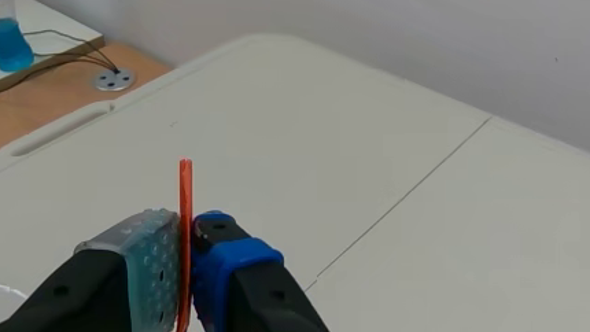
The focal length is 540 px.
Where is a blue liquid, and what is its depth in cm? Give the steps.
Pixel: (11, 51)
Edge pixels: (1, 20), (17, 69)
Size in the image = √((17 − 1)² + (69 − 20)²) = 52 px
Physical size ≈ 8.6 cm
Distance from the camera = focal length × physical size / size in the image = 540 × 8.6 / 52 = 89.3 cm
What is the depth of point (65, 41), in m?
1.030
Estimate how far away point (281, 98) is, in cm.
50.9
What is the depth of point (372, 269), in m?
0.364
